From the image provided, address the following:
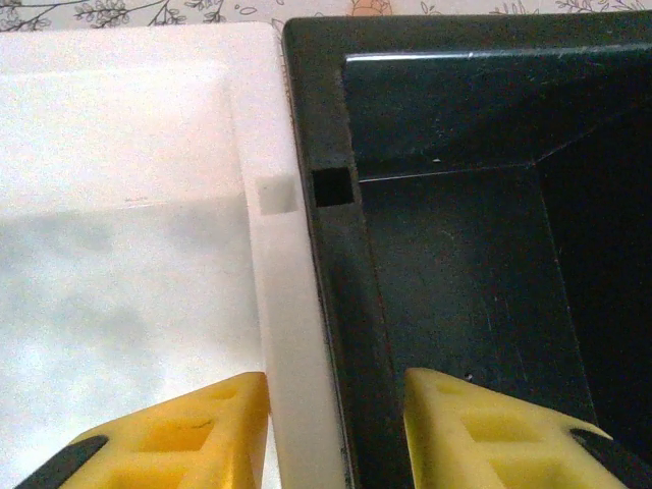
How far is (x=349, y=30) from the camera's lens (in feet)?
0.26

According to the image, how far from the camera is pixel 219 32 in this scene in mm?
79

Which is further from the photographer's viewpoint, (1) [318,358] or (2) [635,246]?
(2) [635,246]

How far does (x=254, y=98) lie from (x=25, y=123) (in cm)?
5.3

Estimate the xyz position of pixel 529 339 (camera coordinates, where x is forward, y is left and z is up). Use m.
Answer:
(0.151, -0.077, -0.036)

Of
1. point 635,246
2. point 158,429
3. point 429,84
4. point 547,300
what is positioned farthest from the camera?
point 547,300

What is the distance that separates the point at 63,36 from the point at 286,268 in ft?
0.20

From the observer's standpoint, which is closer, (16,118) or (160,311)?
(16,118)

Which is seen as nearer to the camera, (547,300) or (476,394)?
(476,394)

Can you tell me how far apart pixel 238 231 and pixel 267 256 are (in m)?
0.07

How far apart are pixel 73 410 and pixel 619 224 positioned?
19.1 cm

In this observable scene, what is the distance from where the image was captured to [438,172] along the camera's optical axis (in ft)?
0.52

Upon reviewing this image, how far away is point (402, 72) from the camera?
0.09m

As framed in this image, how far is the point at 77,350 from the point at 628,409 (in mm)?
189

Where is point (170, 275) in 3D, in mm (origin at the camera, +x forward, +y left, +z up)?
(136, 55, -10)

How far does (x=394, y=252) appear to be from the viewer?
0.15 metres

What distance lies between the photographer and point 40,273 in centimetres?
13.0

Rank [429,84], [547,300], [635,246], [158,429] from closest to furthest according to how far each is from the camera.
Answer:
[158,429] < [429,84] < [635,246] < [547,300]

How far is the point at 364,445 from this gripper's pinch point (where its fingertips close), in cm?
2.7

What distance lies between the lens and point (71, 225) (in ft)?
0.44

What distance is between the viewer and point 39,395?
0.12 meters

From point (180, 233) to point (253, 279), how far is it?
30 millimetres

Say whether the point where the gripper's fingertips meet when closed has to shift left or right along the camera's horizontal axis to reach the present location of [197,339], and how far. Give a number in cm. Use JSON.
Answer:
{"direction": "left", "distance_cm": 4.7}

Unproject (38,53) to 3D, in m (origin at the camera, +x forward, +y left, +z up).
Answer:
(0.073, 0.054, 0.036)

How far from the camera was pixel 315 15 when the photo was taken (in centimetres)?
16.6

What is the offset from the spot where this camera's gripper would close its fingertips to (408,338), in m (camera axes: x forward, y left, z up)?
(0.052, -0.027, 0.000)

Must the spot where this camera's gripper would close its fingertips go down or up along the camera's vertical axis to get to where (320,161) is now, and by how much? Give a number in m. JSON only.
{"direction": "up", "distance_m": 0.050}
